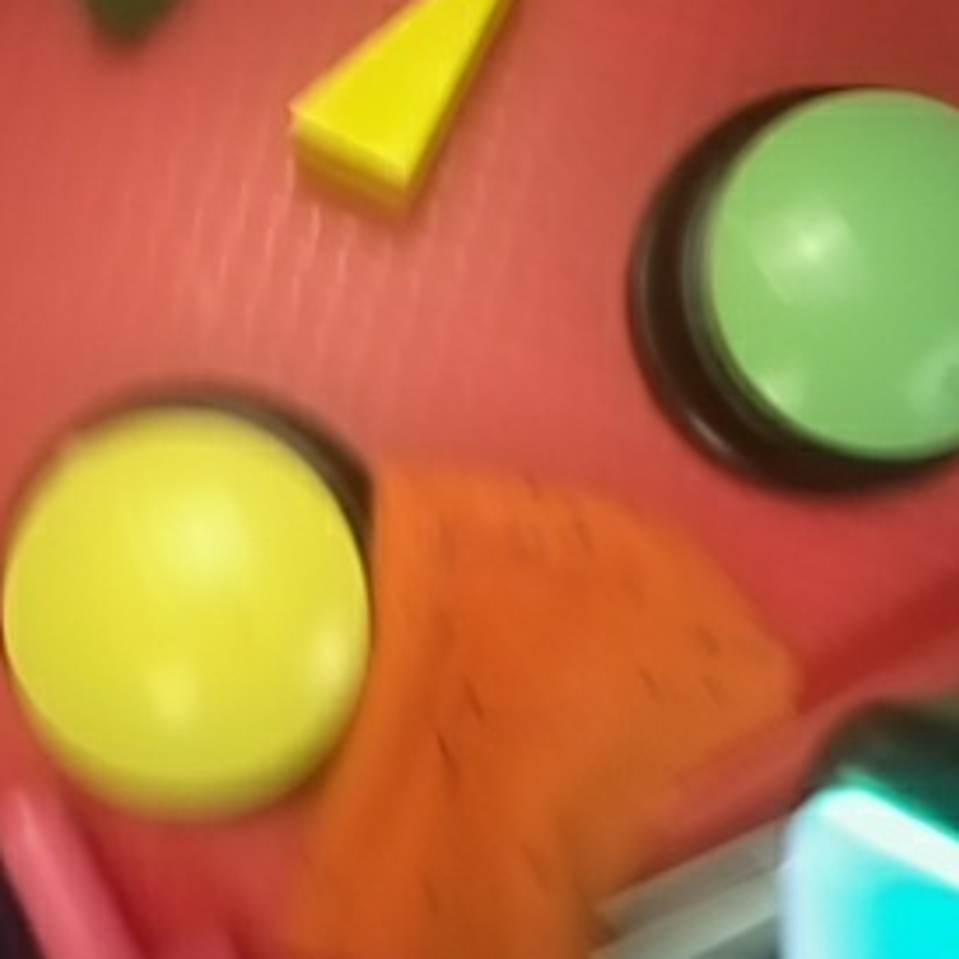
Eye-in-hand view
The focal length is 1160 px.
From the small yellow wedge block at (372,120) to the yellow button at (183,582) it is 97 mm.
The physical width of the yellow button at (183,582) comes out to 73 mm.
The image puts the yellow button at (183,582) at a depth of 222 mm.
